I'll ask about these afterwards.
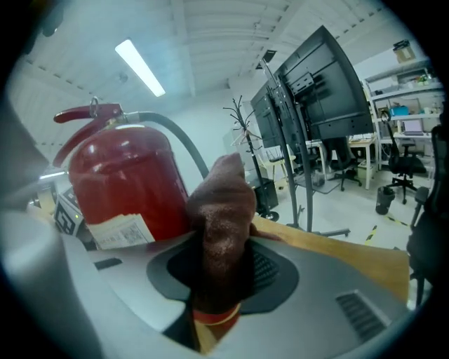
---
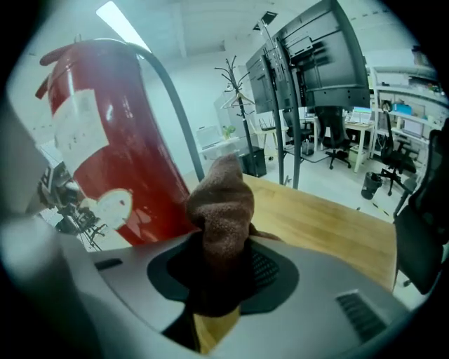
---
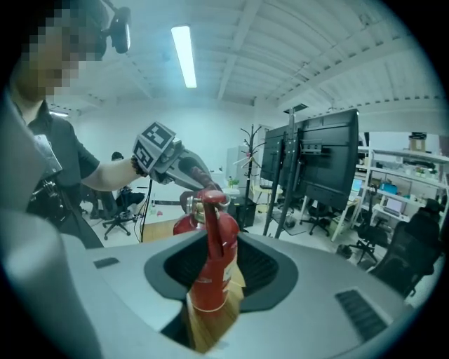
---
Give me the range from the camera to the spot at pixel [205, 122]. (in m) 2.3 meters.
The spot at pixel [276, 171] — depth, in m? 1.0 meters.
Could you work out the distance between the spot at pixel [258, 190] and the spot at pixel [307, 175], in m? 1.2 meters.
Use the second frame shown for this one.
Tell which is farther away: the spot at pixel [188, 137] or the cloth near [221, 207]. The spot at pixel [188, 137].
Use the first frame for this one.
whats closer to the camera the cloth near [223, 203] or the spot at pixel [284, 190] The cloth near [223, 203].
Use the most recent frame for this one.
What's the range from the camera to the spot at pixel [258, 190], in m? 1.9 meters.
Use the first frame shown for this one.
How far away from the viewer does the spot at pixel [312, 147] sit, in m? 2.2 meters.
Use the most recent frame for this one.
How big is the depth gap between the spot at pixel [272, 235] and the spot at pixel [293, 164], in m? 0.8 meters.
